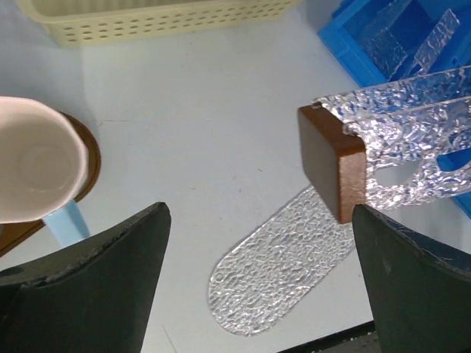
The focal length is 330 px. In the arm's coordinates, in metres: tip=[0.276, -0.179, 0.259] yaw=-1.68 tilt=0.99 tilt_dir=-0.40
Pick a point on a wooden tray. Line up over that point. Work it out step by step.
Wooden tray: at (17, 231)
Spot straight below the gripper: (175, 200)
Error right in the picture ≈ -0.146 m
Error up in the picture ≈ -0.026 m
Picture right, in the arm's axes = (cos(yaw), sin(yaw)) = (cos(-1.68), sin(-1.68)) = (-0.109, -0.994)
Picture up, in the arm's axes = (-sin(yaw), cos(yaw)) = (0.994, -0.109)
Move = error right · picture right + error up · picture up = -0.146 · (-0.109, -0.994) + (-0.026) · (0.994, -0.109) = (-0.010, 0.148) m
New position = tip + move = (0.276, -0.179) + (-0.010, 0.148) = (0.266, -0.031) m
Length of the move = √((-0.010)² + 0.148²) = 0.148 m
Already lined up (within 0.02 m)? 0.148 ≥ 0.02, so no
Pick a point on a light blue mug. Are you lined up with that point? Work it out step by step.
Light blue mug: at (13, 147)
Spot straight below the gripper: (175, 200)
Error right in the picture ≈ -0.145 m
Error up in the picture ≈ 0.048 m
Picture right, in the arm's axes = (cos(yaw), sin(yaw)) = (cos(-1.68), sin(-1.68)) = (-0.109, -0.994)
Picture up, in the arm's axes = (-sin(yaw), cos(yaw)) = (0.994, -0.109)
Move = error right · picture right + error up · picture up = -0.145 · (-0.109, -0.994) + 0.048 · (0.994, -0.109) = (0.064, 0.139) m
New position = tip + move = (0.276, -0.179) + (0.064, 0.139) = (0.340, -0.040) m
Length of the move = √(0.064² + 0.139²) = 0.153 m
Lined up (within 0.02 m)? 0.153 ≥ 0.02, so no
